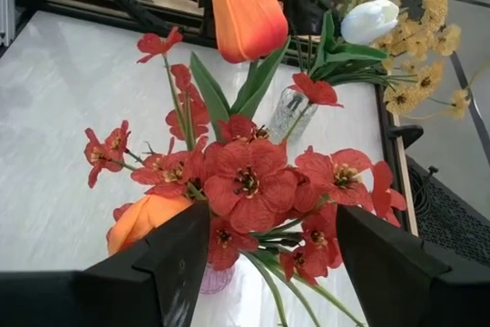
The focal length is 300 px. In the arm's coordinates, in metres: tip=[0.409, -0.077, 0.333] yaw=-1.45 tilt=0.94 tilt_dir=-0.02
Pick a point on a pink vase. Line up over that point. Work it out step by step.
Pink vase: at (216, 282)
Going straight down, the gripper lands at: (267, 226)
Offset right in the picture ~ 0.005 m, ignoring height (the point only appears left of the landing spot because of the viewpoint)
Offset up in the picture ~ 0.033 m, ignoring height (the point only appears below the landing spot because of the viewpoint)
Picture right, in the arm's axes = (cos(yaw), sin(yaw)) = (cos(-1.45), sin(-1.45)) = (0.121, -0.993)
Picture up, in the arm's axes = (-sin(yaw), cos(yaw)) = (0.993, 0.121)
Move = offset right * picture right + offset up * picture up = 0.005 * (0.121, -0.993) + 0.033 * (0.993, 0.121) = (0.033, -0.001) m
Target = tip + move = (0.409, -0.077) + (0.033, -0.001) = (0.442, -0.078) m
Distance to move = sqrt(0.033**2 + (-0.001)**2) = 0.033 m
Lined up already (within 0.02 m)? 0.033 >= 0.02, so no
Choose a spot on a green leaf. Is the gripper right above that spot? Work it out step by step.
Green leaf: at (213, 96)
Going straight down, the gripper lands at: (267, 226)
Offset right in the picture ~ -0.026 m
Offset up in the picture ~ 0.082 m
Picture right, in the arm's axes = (cos(yaw), sin(yaw)) = (cos(-1.45), sin(-1.45)) = (0.121, -0.993)
Picture up, in the arm's axes = (-sin(yaw), cos(yaw)) = (0.993, 0.121)
Move = offset right * picture right + offset up * picture up = -0.026 * (0.121, -0.993) + 0.082 * (0.993, 0.121) = (0.078, 0.036) m
Target = tip + move = (0.409, -0.077) + (0.078, 0.036) = (0.487, -0.041) m
Distance to move = sqrt(0.078**2 + 0.036**2) = 0.086 m
Lined up (within 0.02 m)? 0.086 >= 0.02, so no
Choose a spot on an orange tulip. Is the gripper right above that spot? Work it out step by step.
Orange tulip: at (249, 19)
Going straight down, the gripper lands at: (267, 226)
Offset right in the picture ~ -0.014 m
Offset up in the picture ~ 0.086 m
Picture right, in the arm's axes = (cos(yaw), sin(yaw)) = (cos(-1.45), sin(-1.45)) = (0.121, -0.993)
Picture up, in the arm's axes = (-sin(yaw), cos(yaw)) = (0.993, 0.121)
Move = offset right * picture right + offset up * picture up = -0.014 * (0.121, -0.993) + 0.086 * (0.993, 0.121) = (0.084, 0.024) m
Target = tip + move = (0.409, -0.077) + (0.084, 0.024) = (0.493, -0.053) m
Distance to move = sqrt(0.084**2 + 0.024**2) = 0.087 m
Lined up (within 0.02 m)? 0.087 >= 0.02, so no
